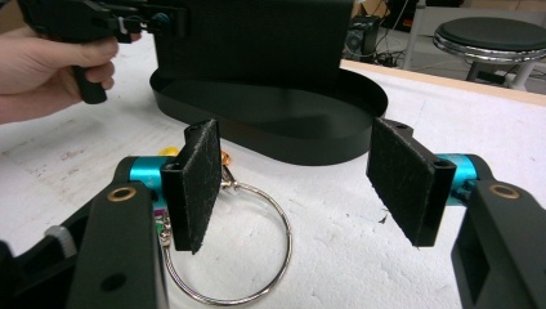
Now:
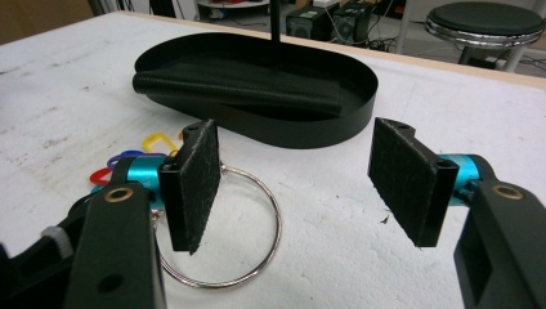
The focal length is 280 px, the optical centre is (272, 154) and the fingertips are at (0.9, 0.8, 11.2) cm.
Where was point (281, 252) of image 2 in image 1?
[292, 270]
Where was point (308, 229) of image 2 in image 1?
[318, 248]
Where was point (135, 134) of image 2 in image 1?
[149, 148]
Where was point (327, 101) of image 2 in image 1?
[337, 117]
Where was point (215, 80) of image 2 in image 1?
[228, 96]
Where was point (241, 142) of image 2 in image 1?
[252, 158]
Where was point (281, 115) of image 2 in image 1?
[291, 131]
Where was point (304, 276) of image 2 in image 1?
[315, 295]
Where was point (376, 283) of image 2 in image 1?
[387, 305]
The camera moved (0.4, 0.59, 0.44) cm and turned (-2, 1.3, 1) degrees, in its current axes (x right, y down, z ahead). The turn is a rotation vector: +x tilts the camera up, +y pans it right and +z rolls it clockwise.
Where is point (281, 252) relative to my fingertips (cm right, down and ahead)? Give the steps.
In image 1: (292, 270)
Lens distortion: small
Corrected for the turn = (292, 270) rotated by (2, -1.3, -1) degrees = (287, 258)
Shift in x = 287 − 281 = 6 px, too small to triangulate
Depth ≈ 17.5 cm
Right of the camera = (x − centre x) × depth ÷ focal length = (281 − 272) × 17.5 ÷ 280 = 0.6 cm
Down from the camera = (y − centre y) × depth ÷ focal length = (252 − 154) × 17.5 ÷ 280 = 6.1 cm
Offset = (right, down, depth) − fingertips = (0.6, 6.1, 17.5) − (0.9, 0.8, 11.2) = (-0.3, 5.3, 6.3) cm
Is that point where the fingertips would close? no
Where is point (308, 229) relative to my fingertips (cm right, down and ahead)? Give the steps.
In image 1: (318, 248)
Lens distortion: small
Corrected for the turn = (318, 248) rotated by (2, -1.3, -1) degrees = (313, 236)
Shift in y = 236 − 229 = 7 px, too small to triangulate
Depth ≈ 18.6 cm
Right of the camera = (x − centre x) × depth ÷ focal length = (308 − 272) × 18.6 ÷ 280 = 2.4 cm
Down from the camera = (y − centre y) × depth ÷ focal length = (229 − 154) × 18.6 ÷ 280 = 5.0 cm
Offset = (right, down, depth) − fingertips = (2.4, 5.0, 18.6) − (0.9, 0.8, 11.2) = (1.5, 4.2, 7.4) cm
Is that point where the fingertips would close? no
